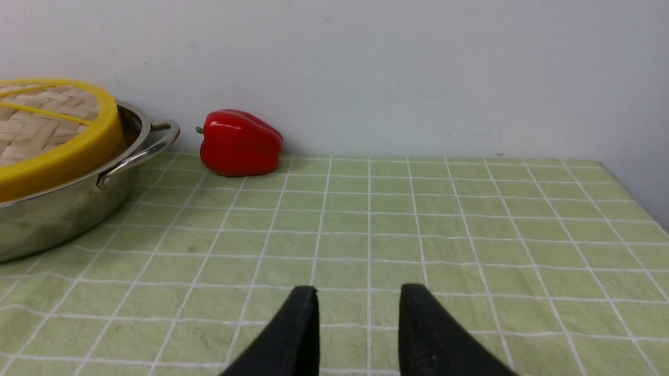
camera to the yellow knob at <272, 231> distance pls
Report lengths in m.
I can't find the yellow knob in this picture.
distance from camera to the surface at <413, 196> (m)?
0.514 m
